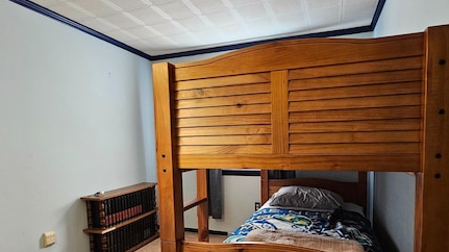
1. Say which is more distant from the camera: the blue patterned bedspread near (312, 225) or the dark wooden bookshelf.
the dark wooden bookshelf
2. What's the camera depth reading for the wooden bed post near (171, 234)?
approximately 1.49 m
